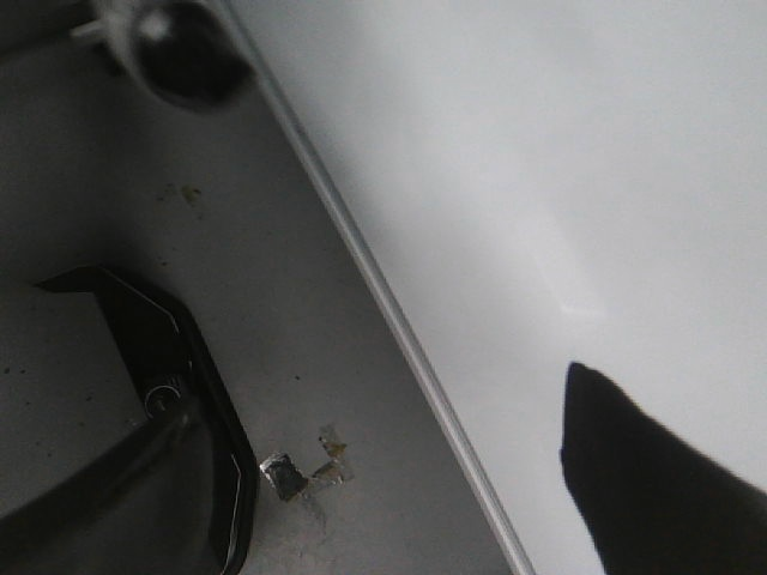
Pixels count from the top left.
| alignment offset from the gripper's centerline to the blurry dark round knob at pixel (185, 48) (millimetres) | 36 left, then 71 up |
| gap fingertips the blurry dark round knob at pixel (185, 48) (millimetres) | 80 |
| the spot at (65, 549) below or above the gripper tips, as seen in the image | below |
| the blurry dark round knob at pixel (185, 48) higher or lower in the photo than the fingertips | higher |
